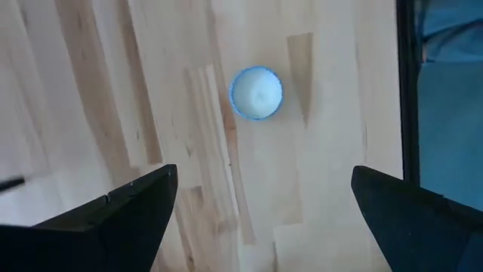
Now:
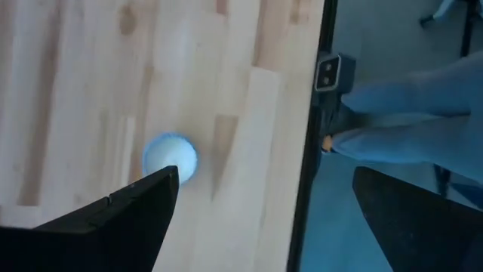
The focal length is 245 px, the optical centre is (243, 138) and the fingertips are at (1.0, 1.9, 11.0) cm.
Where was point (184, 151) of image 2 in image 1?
[266, 79]
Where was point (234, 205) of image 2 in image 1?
[329, 124]
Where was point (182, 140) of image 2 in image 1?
[261, 70]
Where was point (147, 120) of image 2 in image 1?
[223, 63]
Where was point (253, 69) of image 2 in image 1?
out of view
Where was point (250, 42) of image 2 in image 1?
out of view
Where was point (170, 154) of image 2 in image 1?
[254, 87]
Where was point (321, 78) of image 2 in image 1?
out of view
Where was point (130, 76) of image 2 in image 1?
[197, 28]
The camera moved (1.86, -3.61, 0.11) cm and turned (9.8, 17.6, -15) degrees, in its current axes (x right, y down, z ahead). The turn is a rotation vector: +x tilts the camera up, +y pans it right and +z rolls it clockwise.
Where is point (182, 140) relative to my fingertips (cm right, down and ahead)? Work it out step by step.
In image 1: (261, 70)
Lens distortion: small
Without the rotation = (261, 70) rotated by (-9.8, -17.6, 15) degrees = (198, 110)
Shift in y = 110 - 140 = -30 px
Pixels from centre = 110 - 138 = -28 px
Depth = (focal length * move down - pixels from centre * move ahead) / shift = (245 * (-3.61) - (-28) * 0.11) / (-30) = (-884.45 - (-3.08)) / (-30) = -881.37 / (-30) = 29.4 cm
Right of the camera = (x - centre x) * depth / focal length = (182 - 243) * 29.4 / 245 = -7.3 cm
Down from the camera = (y - centre y) * depth / focal length = (140 - 138) * 29.4 / 245 = 0.2 cm
From the fingertips = (right, down, depth) - fingertips = (-7.3, 0.2, 29.4) - (1.0, 1.9, 11.0) = (-8.3, -1.7, 18.4) cm
Between the fingers? no
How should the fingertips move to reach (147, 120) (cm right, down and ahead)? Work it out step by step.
In image 1: (223, 63)
Lens distortion: small
Without the rotation = (223, 63) rotated by (-9.8, -17.6, 15) degrees = (162, 91)
Shift in y = 91 - 120 = -29 px
Pixels from centre = 91 - 138 = -47 px
Depth = (focal length * move down - pixels from centre * move ahead) / shift = (245 * (-3.61) - (-47) * 0.11) / (-29) = (-884.45 - (-5.17)) / (-29) = -879.28 / (-29) = 30.3 cm
Right of the camera = (x - centre x) * depth / focal length = (147 - 243) * 30.3 / 245 = -11.9 cm
Down from the camera = (y - centre y) * depth / focal length = (120 - 138) * 30.3 / 245 = -2.2 cm
From the fingertips = (right, down, depth) - fingertips = (-11.9, -2.2, 30.3) - (1.0, 1.9, 11.0) = (-12.9, -4.1, 19.3) cm
Between the fingers? no
